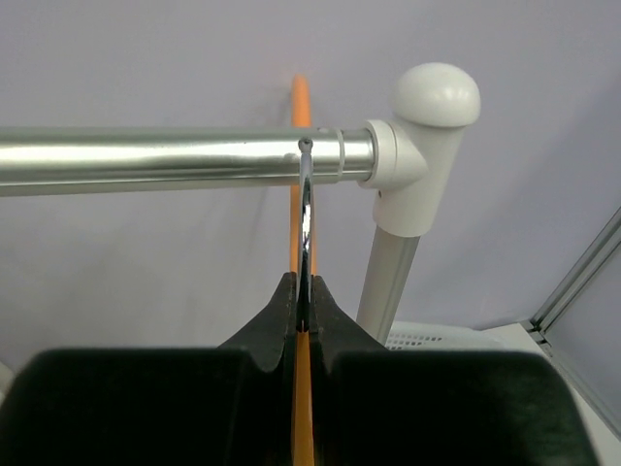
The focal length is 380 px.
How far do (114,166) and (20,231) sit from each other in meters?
0.315

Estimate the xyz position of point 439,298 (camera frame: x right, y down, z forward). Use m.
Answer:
(0.219, 0.107, 0.649)

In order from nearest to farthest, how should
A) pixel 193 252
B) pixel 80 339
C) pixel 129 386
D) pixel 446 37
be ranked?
1. pixel 129 386
2. pixel 446 37
3. pixel 193 252
4. pixel 80 339

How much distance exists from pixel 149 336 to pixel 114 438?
1.694ft

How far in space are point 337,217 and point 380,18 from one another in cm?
21.2

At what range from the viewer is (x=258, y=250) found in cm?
44.7

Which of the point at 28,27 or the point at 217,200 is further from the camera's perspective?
the point at 217,200

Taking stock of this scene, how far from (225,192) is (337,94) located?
0.474 feet

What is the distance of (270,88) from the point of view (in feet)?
1.072

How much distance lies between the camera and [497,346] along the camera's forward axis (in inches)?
24.73

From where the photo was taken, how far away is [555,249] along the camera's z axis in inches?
26.04

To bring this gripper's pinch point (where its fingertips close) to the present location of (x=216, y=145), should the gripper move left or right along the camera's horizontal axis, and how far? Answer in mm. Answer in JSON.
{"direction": "left", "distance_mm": 28}

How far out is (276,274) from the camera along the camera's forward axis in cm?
48.4

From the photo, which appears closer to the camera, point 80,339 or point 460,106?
point 460,106

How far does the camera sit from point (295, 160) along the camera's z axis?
0.405 ft

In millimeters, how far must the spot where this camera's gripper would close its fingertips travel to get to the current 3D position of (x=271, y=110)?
235

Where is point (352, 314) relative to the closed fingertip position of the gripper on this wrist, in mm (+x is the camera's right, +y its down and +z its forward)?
(66, 103, 447)

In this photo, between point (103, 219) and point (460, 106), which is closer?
point (460, 106)

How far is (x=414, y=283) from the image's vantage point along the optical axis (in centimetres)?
59.6

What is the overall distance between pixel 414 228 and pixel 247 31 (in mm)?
229

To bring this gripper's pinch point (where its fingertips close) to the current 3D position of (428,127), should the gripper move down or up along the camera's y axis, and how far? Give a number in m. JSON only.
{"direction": "up", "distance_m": 0.055}

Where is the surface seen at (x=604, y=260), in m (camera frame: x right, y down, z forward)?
(0.535, 0.044, 0.685)

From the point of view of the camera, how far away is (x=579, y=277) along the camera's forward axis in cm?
72.5

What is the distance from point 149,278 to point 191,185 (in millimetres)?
345

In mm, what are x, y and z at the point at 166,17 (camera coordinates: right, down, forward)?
(-105, -158, 270)

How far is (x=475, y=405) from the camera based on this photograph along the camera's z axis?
3.1 cm

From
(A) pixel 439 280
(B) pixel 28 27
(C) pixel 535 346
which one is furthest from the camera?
(C) pixel 535 346
